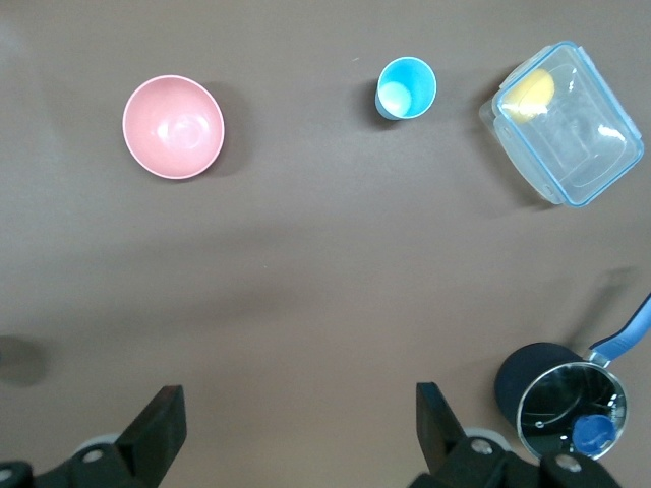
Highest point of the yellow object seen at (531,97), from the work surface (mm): 68
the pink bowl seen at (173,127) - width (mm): 129
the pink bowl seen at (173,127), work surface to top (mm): 43
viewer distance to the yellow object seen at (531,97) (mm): 527
